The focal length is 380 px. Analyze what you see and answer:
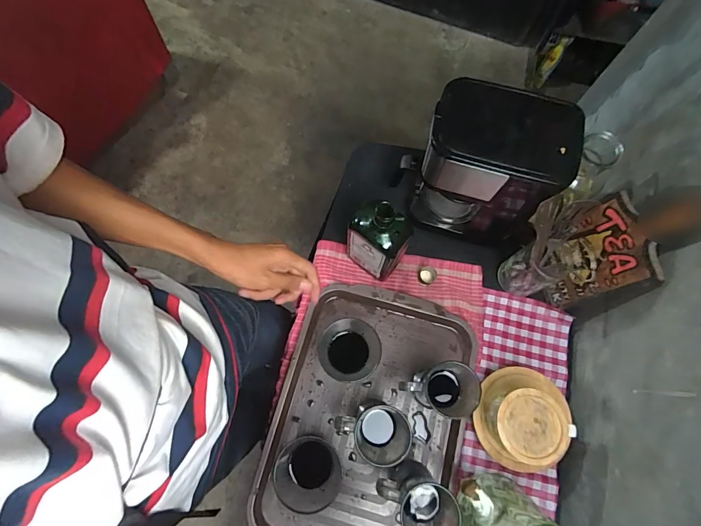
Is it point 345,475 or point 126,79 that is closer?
point 345,475

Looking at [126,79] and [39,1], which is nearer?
[39,1]

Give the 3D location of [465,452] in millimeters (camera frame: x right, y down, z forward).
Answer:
(192, 314, 624)

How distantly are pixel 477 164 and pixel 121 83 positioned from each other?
5.249ft

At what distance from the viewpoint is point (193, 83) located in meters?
1.64

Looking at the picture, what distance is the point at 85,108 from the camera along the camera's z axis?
5.014 ft

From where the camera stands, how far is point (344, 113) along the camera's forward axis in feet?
5.71

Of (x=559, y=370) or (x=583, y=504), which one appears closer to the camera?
(x=583, y=504)

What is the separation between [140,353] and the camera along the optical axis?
32.5 cm

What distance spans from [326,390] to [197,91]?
1525mm

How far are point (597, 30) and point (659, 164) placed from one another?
2.15m

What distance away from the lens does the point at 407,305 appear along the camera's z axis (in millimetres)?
679

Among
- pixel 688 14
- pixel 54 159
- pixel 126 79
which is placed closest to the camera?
pixel 54 159

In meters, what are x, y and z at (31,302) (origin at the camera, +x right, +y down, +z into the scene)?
(-0.191, 0.023, 0.225)

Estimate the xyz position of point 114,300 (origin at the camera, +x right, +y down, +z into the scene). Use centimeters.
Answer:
(-19.2, 3.0, 30.6)

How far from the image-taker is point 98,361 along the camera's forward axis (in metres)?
0.27

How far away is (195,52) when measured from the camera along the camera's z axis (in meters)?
1.76

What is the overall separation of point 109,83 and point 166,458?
1632 mm

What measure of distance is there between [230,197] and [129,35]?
68.0 centimetres

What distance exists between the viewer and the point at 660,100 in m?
0.64

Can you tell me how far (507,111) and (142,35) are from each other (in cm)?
148.9

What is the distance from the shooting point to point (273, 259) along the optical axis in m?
0.45

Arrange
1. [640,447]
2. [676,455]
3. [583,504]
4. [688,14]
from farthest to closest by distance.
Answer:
[688,14] → [583,504] → [640,447] → [676,455]
